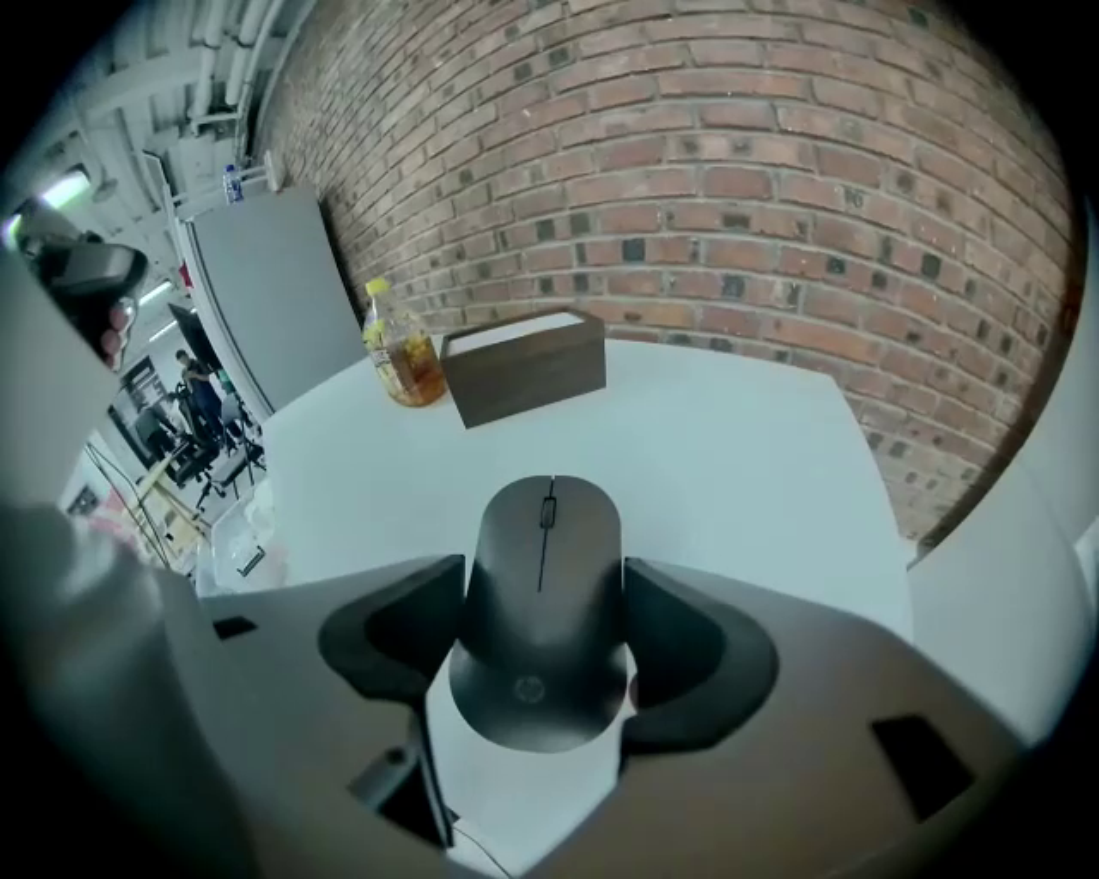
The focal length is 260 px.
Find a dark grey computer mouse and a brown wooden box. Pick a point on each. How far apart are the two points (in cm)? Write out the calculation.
Dark grey computer mouse: pixel (540, 654), depth ~ 6.6 cm
Brown wooden box: pixel (502, 380), depth ~ 30.3 cm
Difference in the image plane ~ 14.1 cm
Depth difference = 30.3 - 6.6 = 23.7 cm
Straight-line distance = sqrt(difference in the image plane**2 + depth difference**2) = sqrt(14.1**2 + 23.7**2) = 27.6 cm
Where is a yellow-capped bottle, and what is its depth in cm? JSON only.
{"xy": [399, 344], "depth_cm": 32.8}
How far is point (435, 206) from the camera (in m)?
0.519
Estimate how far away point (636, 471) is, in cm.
23.5
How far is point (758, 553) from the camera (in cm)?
15.1
